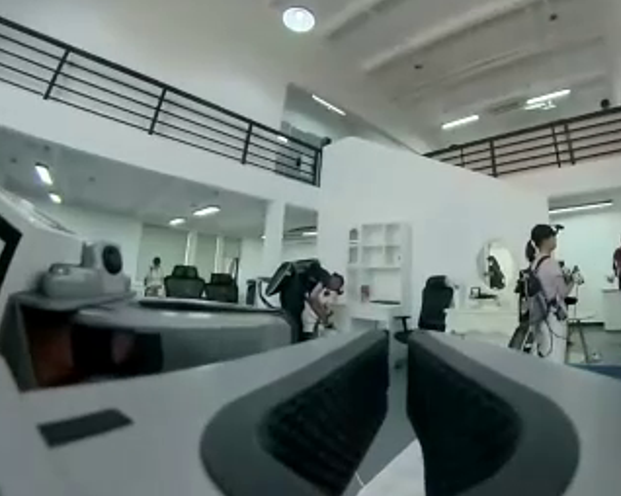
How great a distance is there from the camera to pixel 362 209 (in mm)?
4584

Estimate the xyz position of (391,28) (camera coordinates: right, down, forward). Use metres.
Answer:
(1.296, -4.111, 4.408)

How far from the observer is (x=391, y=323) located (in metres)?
3.801

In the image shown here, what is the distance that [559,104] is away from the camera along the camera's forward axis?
4212mm

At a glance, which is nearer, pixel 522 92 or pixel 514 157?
pixel 514 157

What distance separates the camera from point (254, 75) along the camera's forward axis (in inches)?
184.66

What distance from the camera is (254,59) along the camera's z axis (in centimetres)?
464.7

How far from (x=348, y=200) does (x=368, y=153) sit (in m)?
0.853

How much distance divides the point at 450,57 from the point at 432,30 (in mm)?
782

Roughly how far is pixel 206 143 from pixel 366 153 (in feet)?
8.351

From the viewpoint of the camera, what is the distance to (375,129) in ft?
19.987

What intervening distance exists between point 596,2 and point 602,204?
364.9 cm

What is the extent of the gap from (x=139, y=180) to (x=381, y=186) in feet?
11.953

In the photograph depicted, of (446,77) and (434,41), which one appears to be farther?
(446,77)

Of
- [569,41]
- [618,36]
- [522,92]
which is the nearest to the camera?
[618,36]

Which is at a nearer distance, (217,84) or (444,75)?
(217,84)

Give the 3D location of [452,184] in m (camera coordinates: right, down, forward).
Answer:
(1.826, -0.806, 3.456)

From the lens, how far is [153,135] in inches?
153.37

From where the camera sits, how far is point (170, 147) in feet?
13.203

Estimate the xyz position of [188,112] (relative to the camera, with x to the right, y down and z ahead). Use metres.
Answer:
(-1.937, -1.937, 4.227)

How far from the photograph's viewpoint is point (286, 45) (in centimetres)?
486.2

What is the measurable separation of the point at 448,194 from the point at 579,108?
443.3cm

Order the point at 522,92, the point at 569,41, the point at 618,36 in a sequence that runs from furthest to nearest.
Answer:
the point at 522,92 > the point at 569,41 > the point at 618,36
